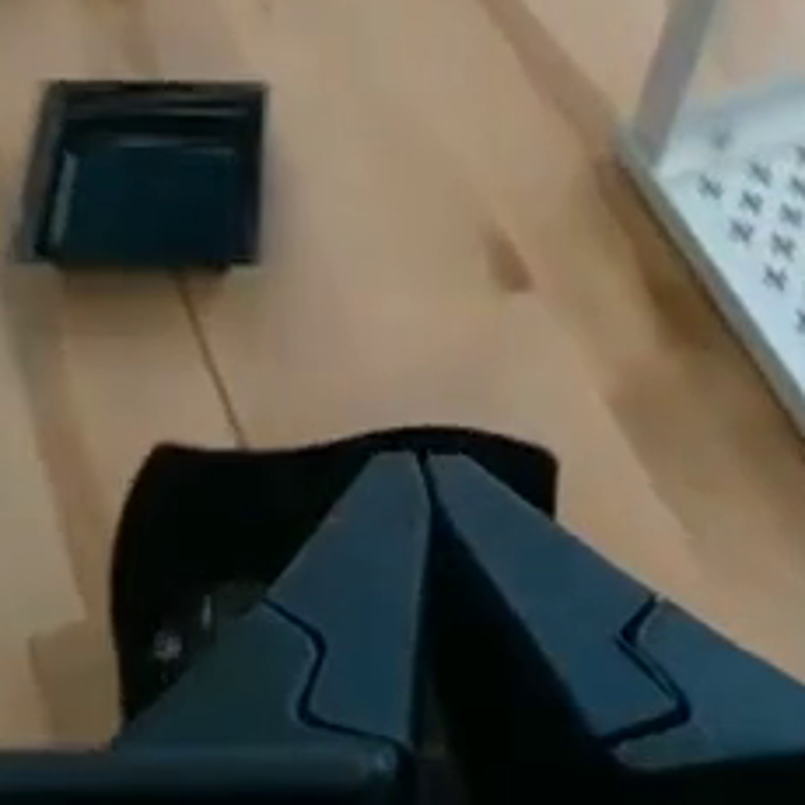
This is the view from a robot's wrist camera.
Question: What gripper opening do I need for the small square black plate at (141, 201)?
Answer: It's about 6.0 cm across.

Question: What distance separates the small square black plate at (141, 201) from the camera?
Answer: That's 29.6 cm.

